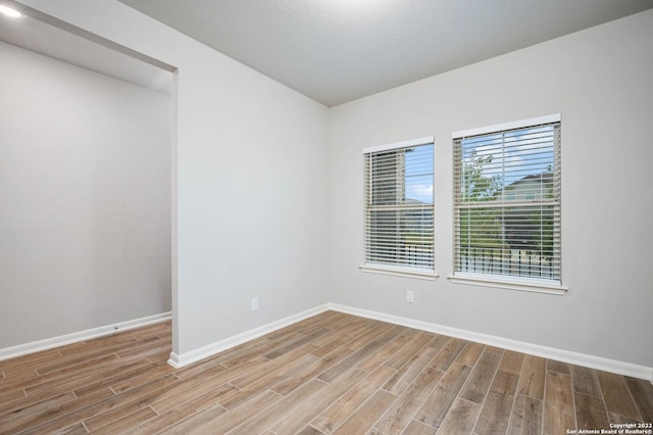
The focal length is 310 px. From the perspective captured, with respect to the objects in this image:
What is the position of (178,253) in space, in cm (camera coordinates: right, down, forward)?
(-124, 30, 260)

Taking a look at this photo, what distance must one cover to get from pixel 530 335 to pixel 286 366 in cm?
218

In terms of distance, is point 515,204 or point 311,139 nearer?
point 515,204

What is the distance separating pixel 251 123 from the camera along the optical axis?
10.6 feet

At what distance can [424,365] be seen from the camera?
2.59 metres

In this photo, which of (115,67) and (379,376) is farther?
(115,67)

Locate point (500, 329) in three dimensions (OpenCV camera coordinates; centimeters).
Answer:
(165, 106, 294)

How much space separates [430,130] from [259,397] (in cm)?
298

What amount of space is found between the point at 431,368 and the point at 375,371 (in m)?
0.46

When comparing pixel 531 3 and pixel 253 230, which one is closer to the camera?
pixel 531 3

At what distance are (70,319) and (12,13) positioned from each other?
8.70 ft

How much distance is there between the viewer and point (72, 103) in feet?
10.3

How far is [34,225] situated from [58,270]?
47cm

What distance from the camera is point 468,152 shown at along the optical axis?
319 centimetres

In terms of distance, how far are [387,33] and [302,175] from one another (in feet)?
5.99

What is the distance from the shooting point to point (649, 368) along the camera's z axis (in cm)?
232

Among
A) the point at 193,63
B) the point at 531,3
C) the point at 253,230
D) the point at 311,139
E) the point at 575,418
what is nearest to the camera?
the point at 575,418

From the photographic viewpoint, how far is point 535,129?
9.24 feet

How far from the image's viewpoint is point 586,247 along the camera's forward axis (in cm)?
257

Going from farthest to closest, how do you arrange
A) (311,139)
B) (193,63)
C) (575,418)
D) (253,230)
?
(311,139), (253,230), (193,63), (575,418)

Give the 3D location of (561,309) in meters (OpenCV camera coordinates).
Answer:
(2.01, 0.79, 2.65)

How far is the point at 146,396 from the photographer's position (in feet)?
6.93

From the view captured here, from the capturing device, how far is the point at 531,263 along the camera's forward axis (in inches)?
112
